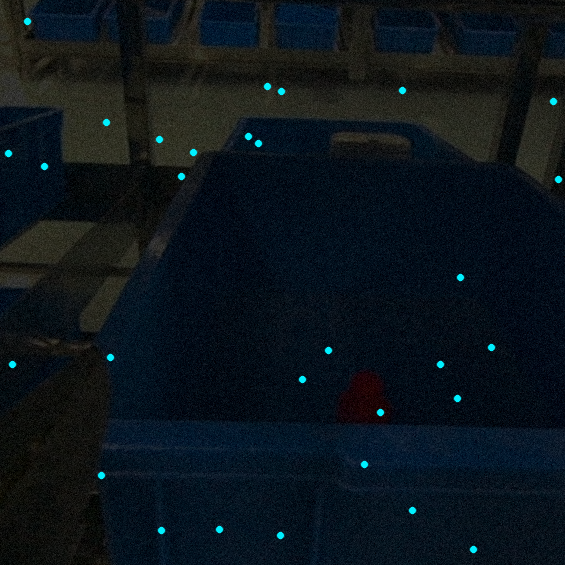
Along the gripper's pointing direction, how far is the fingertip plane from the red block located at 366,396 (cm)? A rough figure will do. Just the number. 27
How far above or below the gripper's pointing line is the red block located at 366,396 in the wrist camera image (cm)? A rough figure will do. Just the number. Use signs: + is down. 27
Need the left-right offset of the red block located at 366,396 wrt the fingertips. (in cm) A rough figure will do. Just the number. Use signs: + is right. 4
